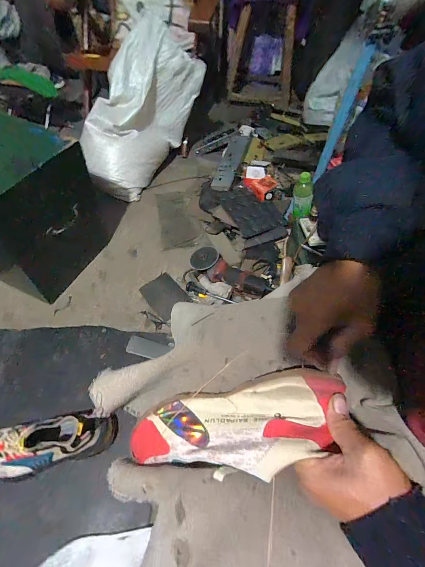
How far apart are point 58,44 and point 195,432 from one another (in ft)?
5.153

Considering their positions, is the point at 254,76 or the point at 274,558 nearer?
the point at 274,558

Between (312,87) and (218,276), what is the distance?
3.073 feet

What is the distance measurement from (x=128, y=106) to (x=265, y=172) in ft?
1.880

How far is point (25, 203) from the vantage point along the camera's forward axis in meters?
0.949

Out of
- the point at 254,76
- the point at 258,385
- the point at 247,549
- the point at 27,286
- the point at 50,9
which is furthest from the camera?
the point at 254,76

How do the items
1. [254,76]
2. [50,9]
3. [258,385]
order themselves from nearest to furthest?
[258,385], [50,9], [254,76]

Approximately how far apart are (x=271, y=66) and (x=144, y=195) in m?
0.986

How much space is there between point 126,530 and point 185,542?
1.399 feet

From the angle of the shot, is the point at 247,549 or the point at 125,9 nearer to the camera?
the point at 247,549

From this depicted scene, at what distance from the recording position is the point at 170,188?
1.169 meters

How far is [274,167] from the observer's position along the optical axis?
3.610ft

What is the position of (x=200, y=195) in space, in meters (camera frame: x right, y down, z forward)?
(-0.049, -0.347, 1.114)

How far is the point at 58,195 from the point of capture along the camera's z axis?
1006 mm

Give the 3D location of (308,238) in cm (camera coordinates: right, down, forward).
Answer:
(26.1, -12.1, 76.7)

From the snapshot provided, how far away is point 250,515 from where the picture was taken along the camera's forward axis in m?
0.236

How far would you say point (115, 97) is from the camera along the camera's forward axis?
1.033 meters

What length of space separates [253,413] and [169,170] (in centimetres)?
116.2

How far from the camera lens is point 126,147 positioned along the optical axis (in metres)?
1.094

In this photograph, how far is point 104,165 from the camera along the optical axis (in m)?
1.063

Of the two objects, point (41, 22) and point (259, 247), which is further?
point (41, 22)

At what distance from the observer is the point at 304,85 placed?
1.401 meters

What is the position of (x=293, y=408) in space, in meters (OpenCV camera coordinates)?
(0.081, 0.124, 0.280)
